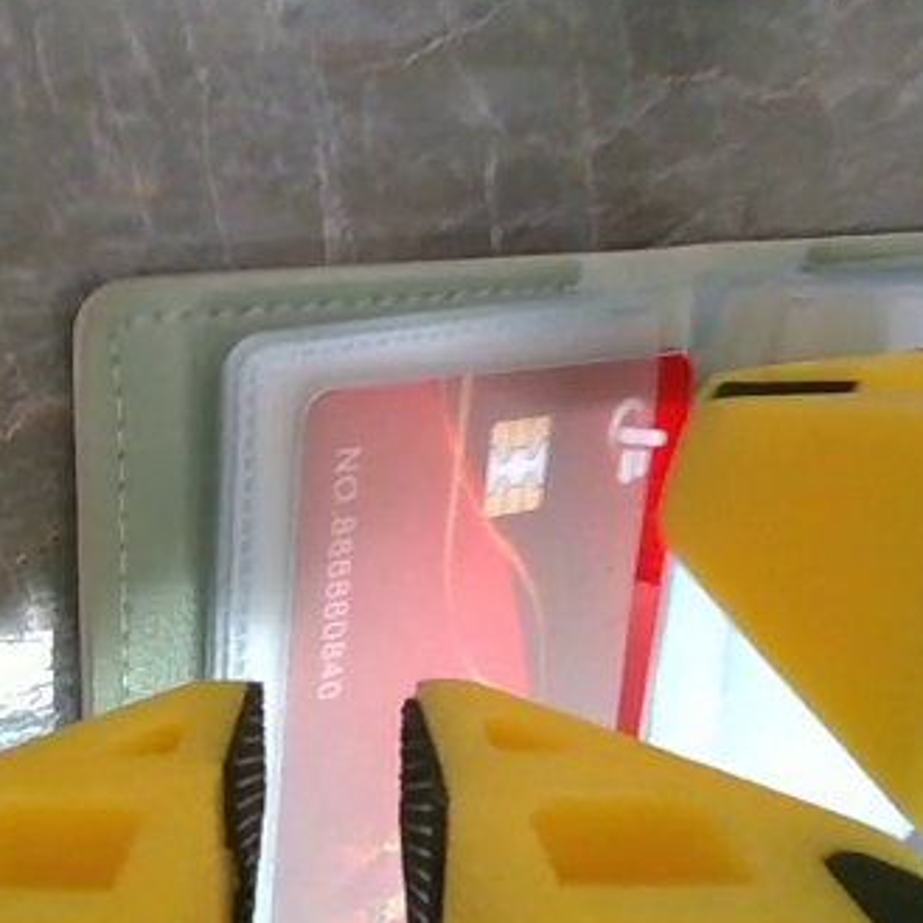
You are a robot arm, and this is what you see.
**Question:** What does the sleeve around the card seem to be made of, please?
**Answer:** It seems to be made of clear, flexible plastic.

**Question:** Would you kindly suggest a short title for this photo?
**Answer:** Yellow gripper over a card holder

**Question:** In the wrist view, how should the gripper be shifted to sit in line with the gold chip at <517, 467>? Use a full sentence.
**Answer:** To aim the arm at the gold chip at <517, 467>, jog it 2.1 cm to the right and 0.2 cm up.

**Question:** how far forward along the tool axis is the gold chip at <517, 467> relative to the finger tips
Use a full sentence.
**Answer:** In the pointing direction, the distance still to close between the jaws and the gold chip at <517, 467> is 3.8 cm.

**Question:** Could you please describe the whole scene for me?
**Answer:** A pale green card holder lies open on a grey, veined surface, with a red and grey chip card inside a clear sleeve. Yellow gripper fingers with dark ridged pads reach in from the bottom edge, and another yellow part covers the right side.

